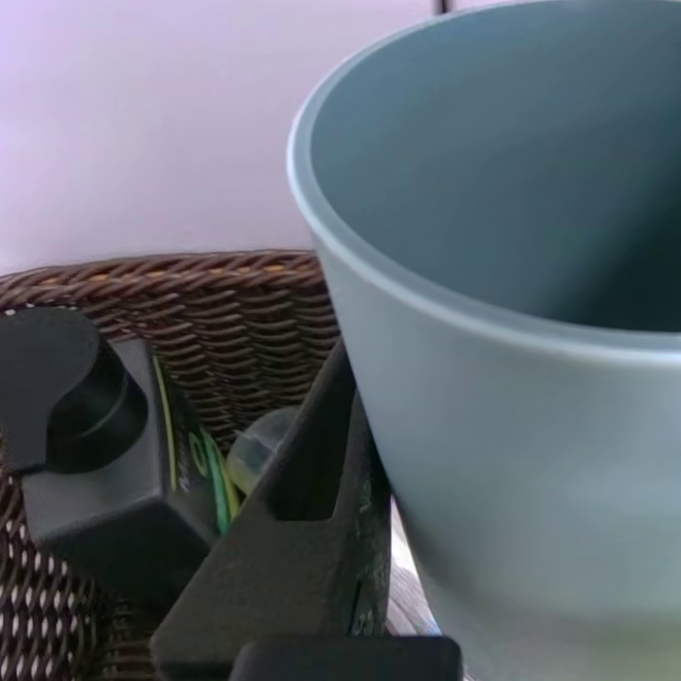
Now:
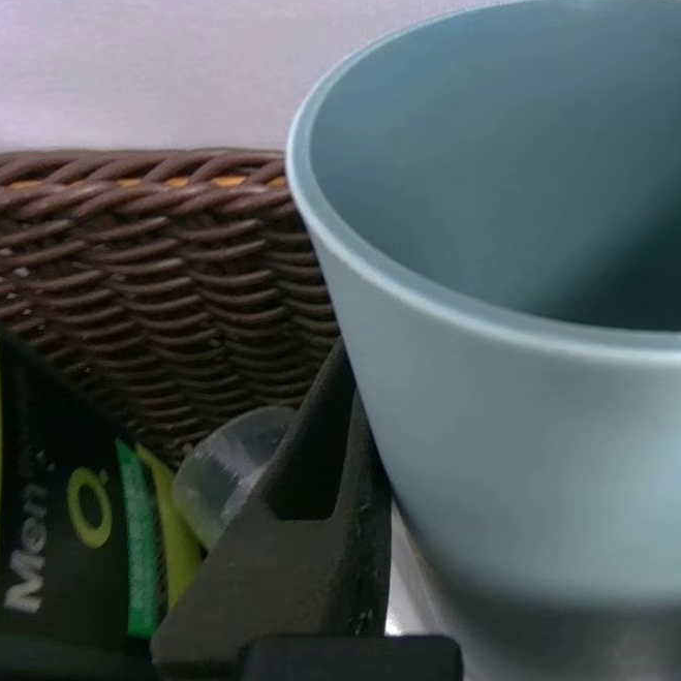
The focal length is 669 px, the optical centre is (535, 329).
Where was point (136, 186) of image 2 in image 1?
[220, 273]
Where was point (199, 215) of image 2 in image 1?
[256, 288]
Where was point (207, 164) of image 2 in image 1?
[261, 259]
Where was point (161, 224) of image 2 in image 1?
[232, 294]
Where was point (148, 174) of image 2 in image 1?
[225, 266]
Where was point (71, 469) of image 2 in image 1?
[190, 433]
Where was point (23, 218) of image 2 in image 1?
[151, 293]
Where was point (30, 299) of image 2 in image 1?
[146, 342]
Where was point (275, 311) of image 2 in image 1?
[297, 346]
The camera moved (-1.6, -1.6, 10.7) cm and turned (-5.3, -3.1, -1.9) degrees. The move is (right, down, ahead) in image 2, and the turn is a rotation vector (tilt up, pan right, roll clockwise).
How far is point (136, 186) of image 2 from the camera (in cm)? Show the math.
In image 1: (220, 273)
Lens distortion: small
With the camera's turn undone = (220, 273) rotated by (5.3, 3.1, 1.9) degrees = (263, 202)
Shift in x = 263 - 136 = 127 px
Pixels from centre = 263 - 535 = -272 px
Depth = (focal length × move right - pixels from centre × move ahead) / shift = (669 × (-1.6) - (-272) × 10.7) / 127 = (-1070.4 - (-2910.4)) / 127 = 1840 / 127 = 14.5 cm
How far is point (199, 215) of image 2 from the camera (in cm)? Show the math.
In image 1: (256, 288)
Lens distortion: small
With the camera's turn undone = (256, 288) rotated by (5.3, 3.1, 1.9) degrees = (297, 218)
Shift in x = 297 - 199 = 98 px
Pixels from centre = 297 - 535 = -238 px
Depth = (focal length × move right - pixels from centre × move ahead) / shift = (669 × (-1.6) - (-238) × 10.7) / 98 = (-1070.4 - (-2546.6)) / 98 = 1476.2 / 98 = 15.1 cm
